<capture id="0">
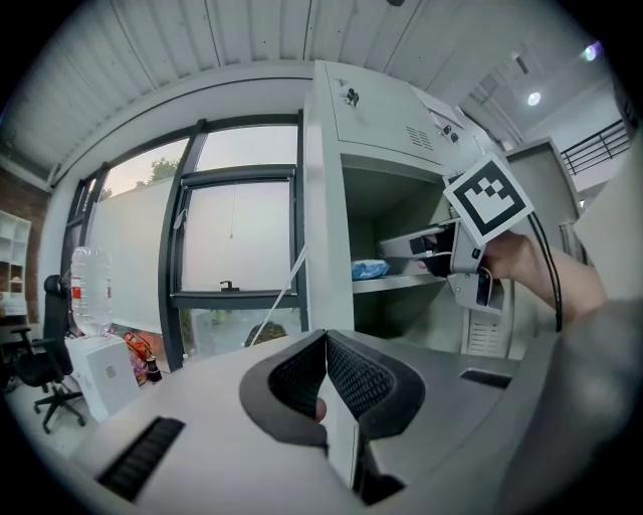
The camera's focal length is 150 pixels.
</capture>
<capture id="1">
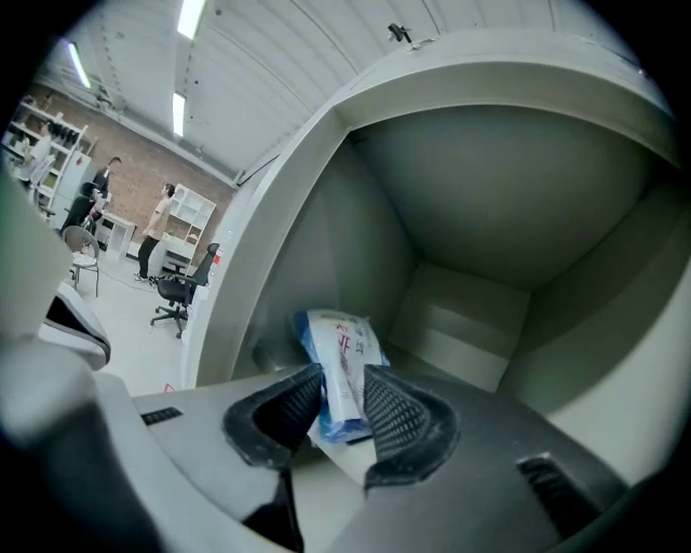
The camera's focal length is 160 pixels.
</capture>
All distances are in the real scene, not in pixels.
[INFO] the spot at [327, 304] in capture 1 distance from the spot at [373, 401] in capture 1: 124 millimeters
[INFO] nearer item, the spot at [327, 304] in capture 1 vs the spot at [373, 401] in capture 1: the spot at [373, 401] in capture 1
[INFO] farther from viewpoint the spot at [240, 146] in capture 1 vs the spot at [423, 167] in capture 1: the spot at [240, 146] in capture 1
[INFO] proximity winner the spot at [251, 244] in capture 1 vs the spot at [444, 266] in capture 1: the spot at [251, 244] in capture 1
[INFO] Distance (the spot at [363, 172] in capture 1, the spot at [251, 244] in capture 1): 156 millimeters
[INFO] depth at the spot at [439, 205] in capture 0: 298 millimeters
